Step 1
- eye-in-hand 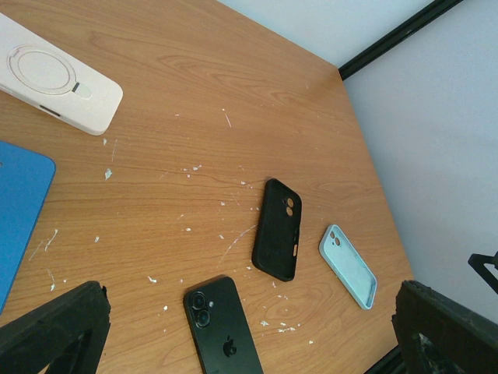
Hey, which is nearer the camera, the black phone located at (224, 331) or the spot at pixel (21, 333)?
The spot at pixel (21, 333).

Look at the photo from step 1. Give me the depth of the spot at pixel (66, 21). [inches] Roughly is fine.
About 14 inches.

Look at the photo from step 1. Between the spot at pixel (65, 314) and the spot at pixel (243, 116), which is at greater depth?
The spot at pixel (243, 116).

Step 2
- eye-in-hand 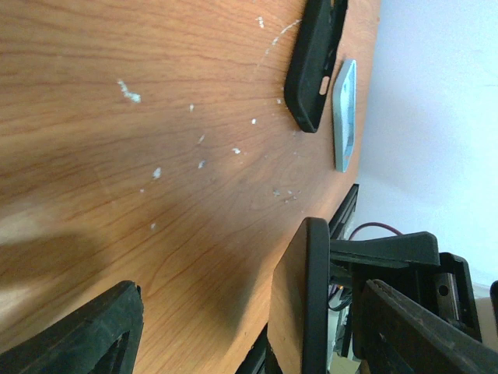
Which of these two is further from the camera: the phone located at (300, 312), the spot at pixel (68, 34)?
The phone located at (300, 312).

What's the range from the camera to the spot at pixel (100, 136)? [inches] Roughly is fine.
About 4 inches.

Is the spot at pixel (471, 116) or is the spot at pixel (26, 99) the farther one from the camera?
The spot at pixel (471, 116).

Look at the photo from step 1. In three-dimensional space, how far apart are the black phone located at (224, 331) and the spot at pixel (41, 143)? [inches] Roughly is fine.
About 11 inches.

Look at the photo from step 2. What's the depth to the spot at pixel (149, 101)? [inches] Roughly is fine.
About 4 inches.

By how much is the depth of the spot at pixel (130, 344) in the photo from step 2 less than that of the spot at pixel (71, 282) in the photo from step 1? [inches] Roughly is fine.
7 inches.

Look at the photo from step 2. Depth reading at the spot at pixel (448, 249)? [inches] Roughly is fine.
About 28 inches.

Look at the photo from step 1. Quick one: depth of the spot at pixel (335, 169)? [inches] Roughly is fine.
About 26 inches.

